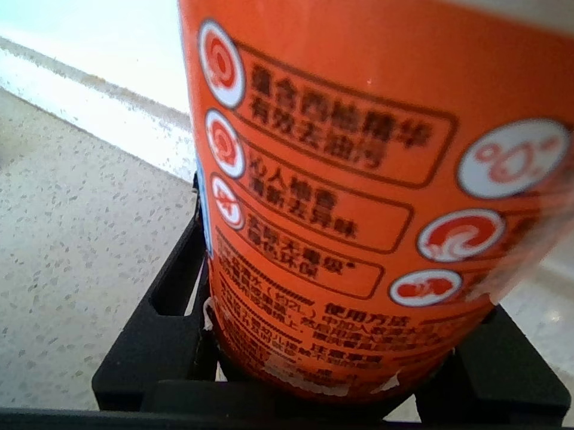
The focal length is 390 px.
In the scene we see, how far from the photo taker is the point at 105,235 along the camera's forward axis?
0.750ft

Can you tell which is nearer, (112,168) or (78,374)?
(78,374)

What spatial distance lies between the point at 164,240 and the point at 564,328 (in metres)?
0.21

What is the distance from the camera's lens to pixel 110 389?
0.195 feet

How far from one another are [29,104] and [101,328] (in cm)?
23.4

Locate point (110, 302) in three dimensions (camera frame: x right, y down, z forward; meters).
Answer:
(-0.093, 0.046, 0.200)

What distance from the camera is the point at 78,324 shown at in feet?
0.62

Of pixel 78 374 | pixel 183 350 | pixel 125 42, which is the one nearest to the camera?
pixel 183 350

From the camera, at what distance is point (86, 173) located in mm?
263

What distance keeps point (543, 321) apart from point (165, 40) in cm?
25.5

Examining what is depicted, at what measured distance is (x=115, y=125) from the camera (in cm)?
27.1

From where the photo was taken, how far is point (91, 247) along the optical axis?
0.22 m

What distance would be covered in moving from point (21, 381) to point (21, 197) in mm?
128

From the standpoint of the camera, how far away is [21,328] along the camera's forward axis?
185 mm

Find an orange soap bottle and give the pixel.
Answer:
(342,178)

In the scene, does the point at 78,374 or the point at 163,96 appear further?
the point at 163,96

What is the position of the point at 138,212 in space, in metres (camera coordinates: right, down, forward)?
(-0.095, -0.002, 0.243)

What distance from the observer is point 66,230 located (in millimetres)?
229
